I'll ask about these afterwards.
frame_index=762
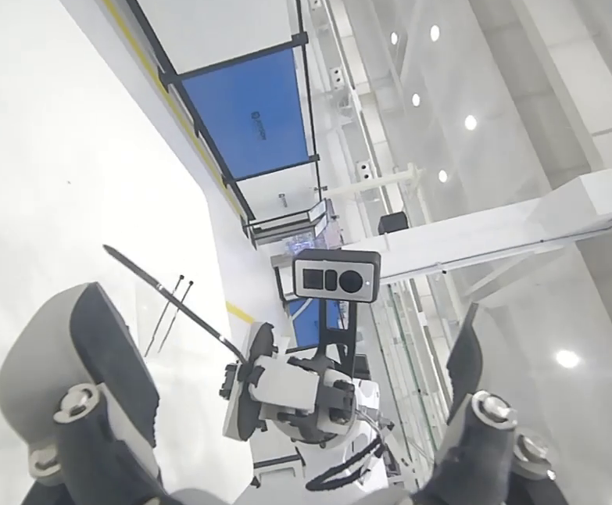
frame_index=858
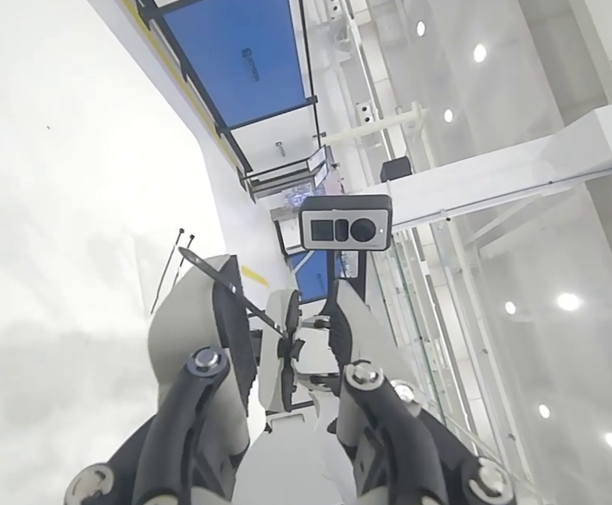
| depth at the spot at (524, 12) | 12 ft |
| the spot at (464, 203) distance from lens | 11 ft |
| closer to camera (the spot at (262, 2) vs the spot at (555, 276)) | the spot at (262, 2) |
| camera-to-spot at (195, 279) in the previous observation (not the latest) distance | 2 ft |
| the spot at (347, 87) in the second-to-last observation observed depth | 19 ft |
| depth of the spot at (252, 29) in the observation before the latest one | 8 ft |
